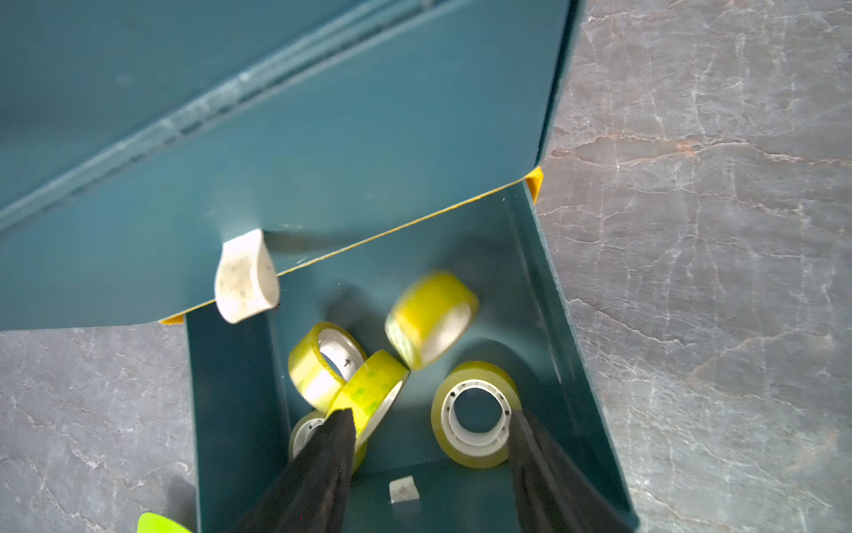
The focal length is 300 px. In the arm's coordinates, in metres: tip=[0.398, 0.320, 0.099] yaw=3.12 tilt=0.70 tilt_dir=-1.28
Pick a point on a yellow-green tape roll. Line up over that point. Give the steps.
Yellow-green tape roll: pixel (477, 450)
Spot straight below the gripper: (460, 386)
Offset right in the image ≈ 0.008 m
Offset up in the image ≈ -0.030 m
Image right, in the arm's axes = (cos(yaw), sin(yaw)) = (cos(3.12), sin(3.12)) = (-1.000, 0.022)
Image up, in the arm's axes = (-sin(yaw), cos(yaw)) = (-0.022, -1.000)
Move = offset right × image right + offset up × image up = 0.008 × (-1.000, 0.022) + (-0.030) × (-0.022, -1.000) = (-0.007, 0.030) m
New position = tip + move = (0.398, 0.320) + (-0.007, 0.030) = (0.391, 0.350) m
Length of the move = √((-0.007)² + 0.030²) = 0.031 m
Already lined up (within 0.02 m)? 0.031 ≥ 0.02, so no
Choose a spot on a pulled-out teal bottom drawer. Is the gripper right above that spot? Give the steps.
Pulled-out teal bottom drawer: pixel (246, 367)
Spot straight below the gripper: (460, 386)
Offset right in the image ≈ -0.127 m
Offset up in the image ≈ 0.006 m
Image right, in the arm's axes = (cos(yaw), sin(yaw)) = (cos(3.12), sin(3.12)) = (-1.000, 0.022)
Image up, in the arm's axes = (-sin(yaw), cos(yaw)) = (-0.022, -1.000)
Move = offset right × image right + offset up × image up = -0.127 × (-1.000, 0.022) + 0.006 × (-0.022, -1.000) = (0.127, -0.009) m
New position = tip + move = (0.398, 0.320) + (0.127, -0.009) = (0.525, 0.311) m
Length of the move = √(0.127² + (-0.009)²) = 0.127 m
Lined up (within 0.02 m)? 0.127 ≥ 0.02, so no
